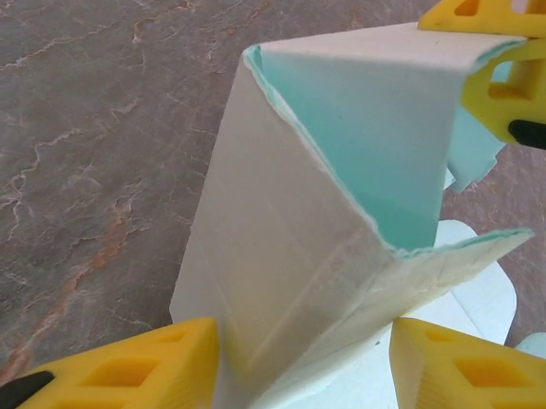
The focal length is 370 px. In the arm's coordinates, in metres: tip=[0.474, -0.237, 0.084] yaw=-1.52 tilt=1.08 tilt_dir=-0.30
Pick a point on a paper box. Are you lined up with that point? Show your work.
Paper box: at (310, 251)
Where the gripper would land, going straight down: (304, 334)
Offset right in the image ≈ -0.019 m
Offset up in the image ≈ 0.007 m
Image right, in the arm's axes = (cos(yaw), sin(yaw)) = (cos(-1.52), sin(-1.52)) = (0.051, -0.999)
Image up, in the arm's axes = (-sin(yaw), cos(yaw)) = (0.999, 0.051)
Move = offset right × image right + offset up × image up = -0.019 × (0.051, -0.999) + 0.007 × (0.999, 0.051) = (0.006, 0.019) m
New position = tip + move = (0.474, -0.237) + (0.006, 0.019) = (0.480, -0.218) m
Distance to move = √(0.006² + 0.019²) = 0.01992 m
Lined up (within 0.02 m)? 0.01992 < 0.02, so yes
